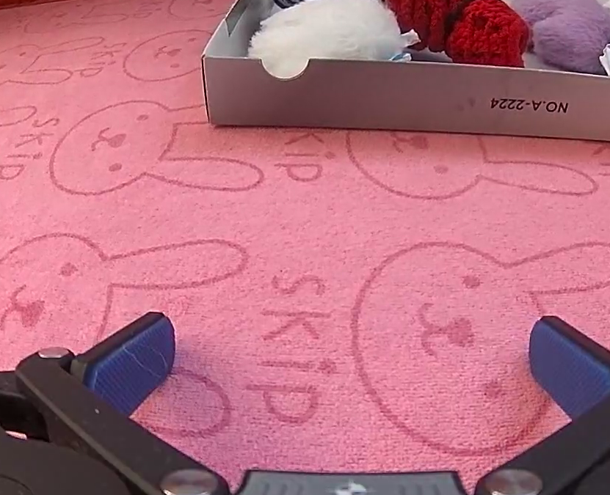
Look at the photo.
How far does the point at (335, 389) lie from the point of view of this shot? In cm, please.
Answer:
14.9 cm.
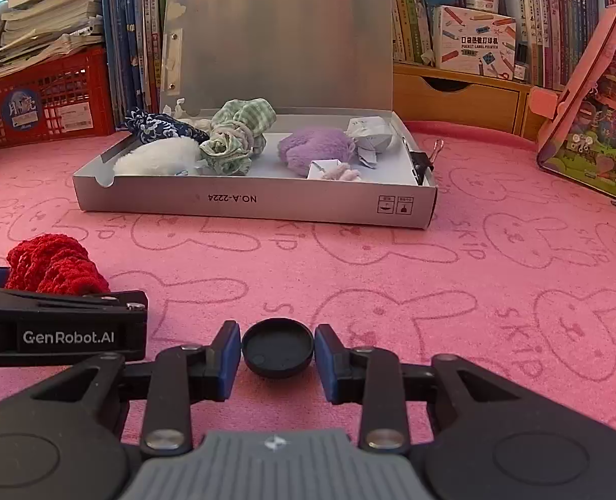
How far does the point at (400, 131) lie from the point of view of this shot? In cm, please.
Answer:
39.4 cm.
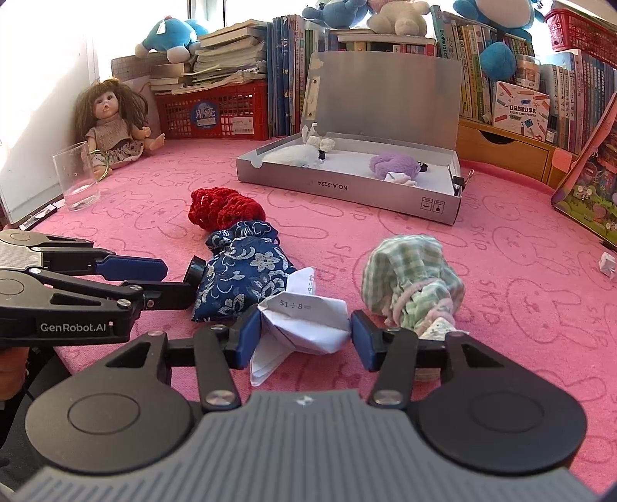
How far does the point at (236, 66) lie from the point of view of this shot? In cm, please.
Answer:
52.8 cm.
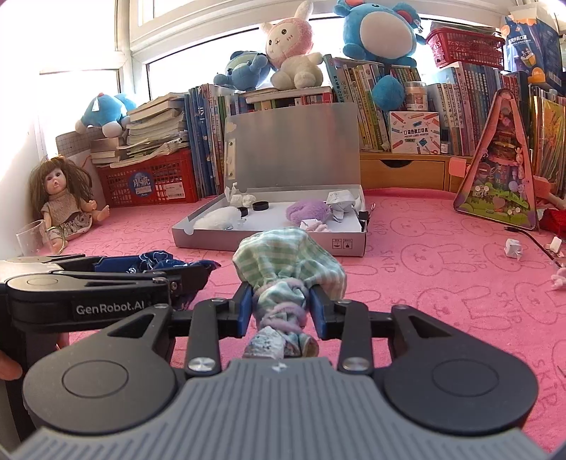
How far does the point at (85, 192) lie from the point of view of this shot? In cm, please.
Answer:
56.6 cm.
